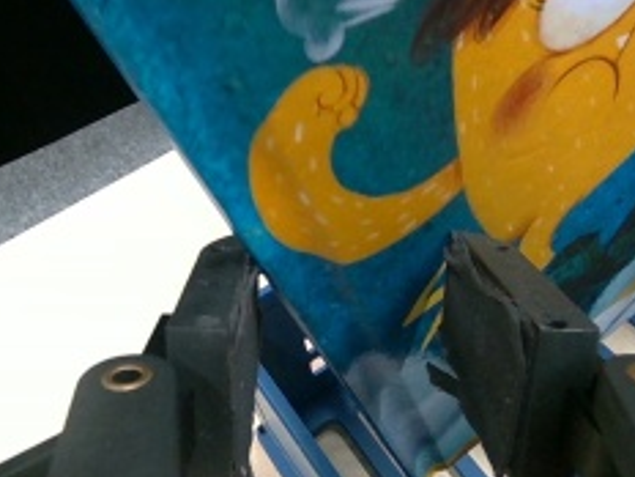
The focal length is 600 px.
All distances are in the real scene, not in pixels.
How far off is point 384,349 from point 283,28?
6.2cm

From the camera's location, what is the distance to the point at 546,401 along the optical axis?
7.4cm

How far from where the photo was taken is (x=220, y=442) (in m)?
0.076

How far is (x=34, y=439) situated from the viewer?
0.771ft

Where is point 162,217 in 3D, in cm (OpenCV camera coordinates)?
(-7.9, -1.0, 30.0)

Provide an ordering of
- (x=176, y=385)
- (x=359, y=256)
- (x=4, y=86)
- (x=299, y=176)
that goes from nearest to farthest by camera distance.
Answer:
(x=176, y=385), (x=299, y=176), (x=359, y=256), (x=4, y=86)

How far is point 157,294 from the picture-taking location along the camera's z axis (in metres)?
0.271

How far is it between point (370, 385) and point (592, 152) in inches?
2.83

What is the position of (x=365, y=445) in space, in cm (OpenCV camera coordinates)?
(1.8, 7.7, 22.0)

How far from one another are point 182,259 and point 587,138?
198 mm

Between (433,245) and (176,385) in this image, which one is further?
(433,245)

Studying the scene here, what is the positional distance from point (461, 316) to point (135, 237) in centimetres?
23.1

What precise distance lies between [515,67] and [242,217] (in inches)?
2.37

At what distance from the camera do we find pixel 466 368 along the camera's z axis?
0.302ft

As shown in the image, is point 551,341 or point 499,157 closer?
point 551,341

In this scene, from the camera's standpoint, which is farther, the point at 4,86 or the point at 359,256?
the point at 4,86

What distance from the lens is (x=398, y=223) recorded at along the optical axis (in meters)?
0.104

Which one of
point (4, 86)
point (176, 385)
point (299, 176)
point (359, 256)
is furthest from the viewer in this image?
point (4, 86)

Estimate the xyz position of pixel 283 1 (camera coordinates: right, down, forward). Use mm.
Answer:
(-5, -31, 77)

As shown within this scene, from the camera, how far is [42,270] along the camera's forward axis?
288mm

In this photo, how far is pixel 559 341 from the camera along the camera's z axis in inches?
2.79

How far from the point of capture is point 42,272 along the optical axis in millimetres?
286
